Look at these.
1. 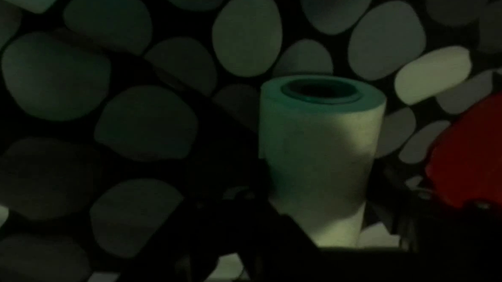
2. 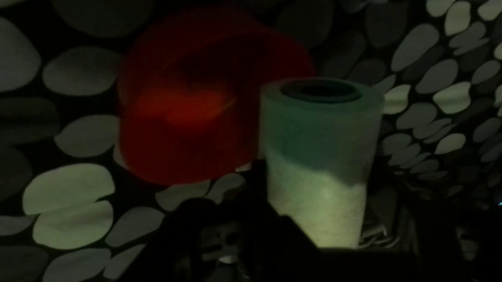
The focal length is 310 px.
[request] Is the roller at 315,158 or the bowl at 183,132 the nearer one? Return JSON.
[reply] {"answer": "roller"}
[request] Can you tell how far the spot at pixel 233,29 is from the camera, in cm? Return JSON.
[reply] {"answer_cm": 14.6}
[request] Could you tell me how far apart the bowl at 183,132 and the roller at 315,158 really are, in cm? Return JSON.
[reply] {"answer_cm": 11.8}
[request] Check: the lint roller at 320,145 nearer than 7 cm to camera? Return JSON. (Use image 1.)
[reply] {"answer": false}
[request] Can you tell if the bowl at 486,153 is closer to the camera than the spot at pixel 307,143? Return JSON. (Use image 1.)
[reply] {"answer": false}
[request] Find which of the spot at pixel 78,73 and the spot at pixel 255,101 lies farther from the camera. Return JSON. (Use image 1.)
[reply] {"answer": "spot at pixel 255,101"}
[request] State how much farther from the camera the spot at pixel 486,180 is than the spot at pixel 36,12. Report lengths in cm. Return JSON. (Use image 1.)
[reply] {"answer_cm": 7.2}
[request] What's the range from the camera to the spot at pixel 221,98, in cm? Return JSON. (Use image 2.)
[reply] {"answer_cm": 22.2}
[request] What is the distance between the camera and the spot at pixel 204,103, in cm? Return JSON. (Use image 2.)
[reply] {"answer_cm": 21.9}
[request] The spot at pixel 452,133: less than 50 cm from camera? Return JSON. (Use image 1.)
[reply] {"answer": true}
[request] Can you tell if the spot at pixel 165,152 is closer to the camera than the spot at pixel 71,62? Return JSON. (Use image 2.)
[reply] {"answer": false}
